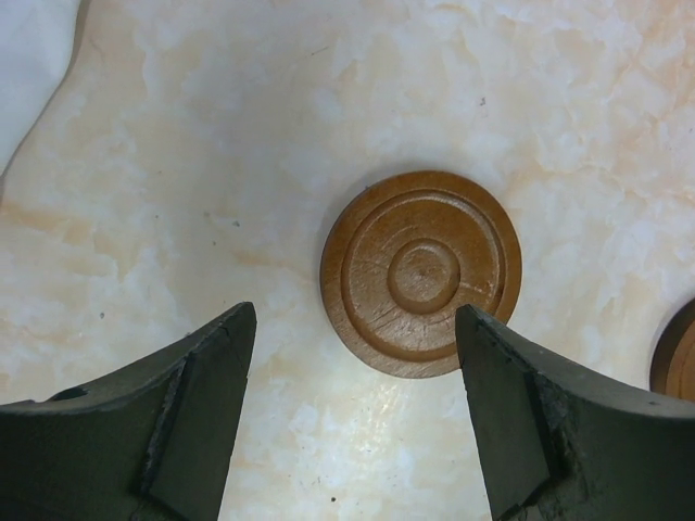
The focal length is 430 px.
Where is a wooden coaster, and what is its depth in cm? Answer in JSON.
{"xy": [424, 246], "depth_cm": 22.3}
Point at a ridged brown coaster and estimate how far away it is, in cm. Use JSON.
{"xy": [674, 355], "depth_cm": 26.0}
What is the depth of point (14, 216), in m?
0.189
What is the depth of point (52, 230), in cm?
19.2
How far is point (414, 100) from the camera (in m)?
0.218
